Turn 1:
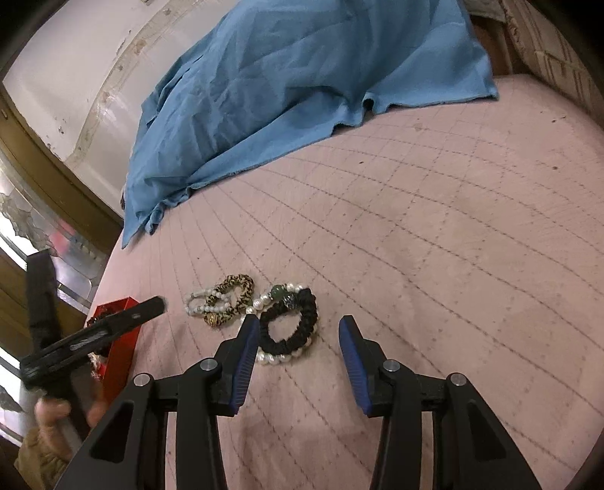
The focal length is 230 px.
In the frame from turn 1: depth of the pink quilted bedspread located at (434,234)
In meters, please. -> It's roughly 0.143 m from the lens.
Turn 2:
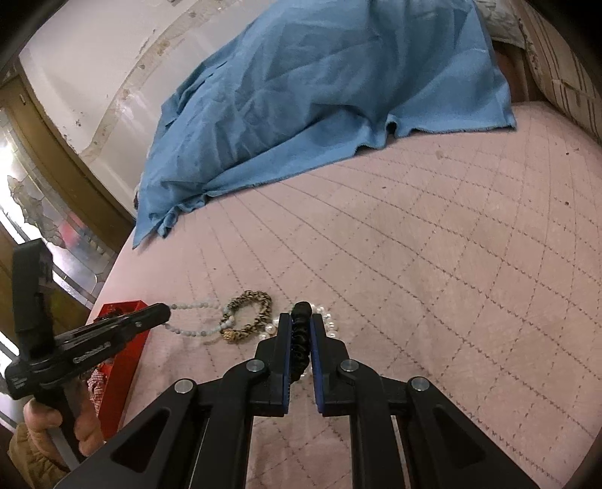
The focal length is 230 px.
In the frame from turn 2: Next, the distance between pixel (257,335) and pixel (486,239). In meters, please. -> 0.211 m or so.
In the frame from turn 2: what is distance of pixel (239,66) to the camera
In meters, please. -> The camera is 0.304 m from pixel (239,66).
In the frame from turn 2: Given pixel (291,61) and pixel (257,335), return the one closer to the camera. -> I'd say pixel (257,335).
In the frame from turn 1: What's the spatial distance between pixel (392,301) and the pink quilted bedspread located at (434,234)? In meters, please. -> Roughly 0.058 m in a straight line.
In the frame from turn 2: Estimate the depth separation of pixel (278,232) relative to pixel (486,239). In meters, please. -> Pixel (278,232) is farther by 0.141 m.
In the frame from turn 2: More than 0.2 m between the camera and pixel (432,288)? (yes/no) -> no
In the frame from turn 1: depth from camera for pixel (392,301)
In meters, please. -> Close to 0.135 m.
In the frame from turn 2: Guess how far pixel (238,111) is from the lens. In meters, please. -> Somewhere near 0.353 m.
